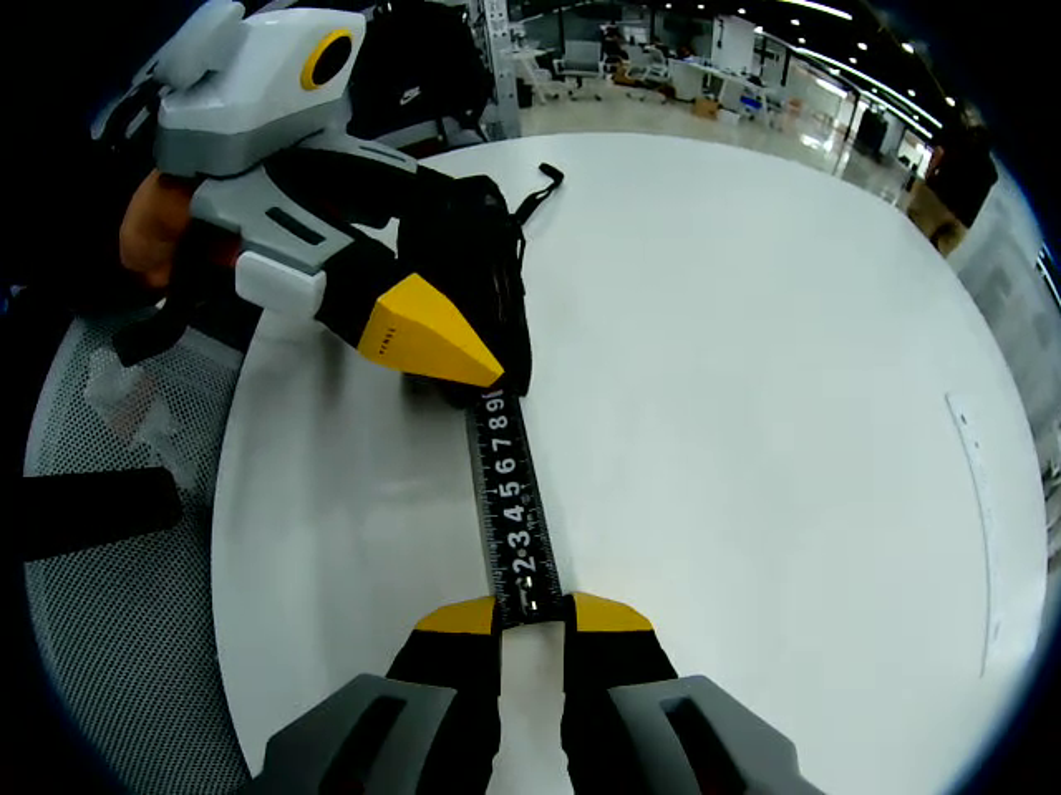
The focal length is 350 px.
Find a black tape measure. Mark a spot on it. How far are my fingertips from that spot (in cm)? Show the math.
Where the fingertips would meet: at (545, 583), depth ≈ 12.5 cm
Black tape measure: at (528, 595), depth ≈ 10.6 cm
Ahead = object depth - fingertip depth = 10.6 - 12.5 = -1.9 cm
Right of the fingertips ≈ -0.6 cm
Down from the fingertips ≈ -0.5 cm
Distance = √(ahead² + right² + down²) = √((-1.9)² + (-0.6)² + (-0.5)²) = 2.1 cm
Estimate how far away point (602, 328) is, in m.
0.184
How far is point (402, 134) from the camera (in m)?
0.650
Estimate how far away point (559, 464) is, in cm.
15.3
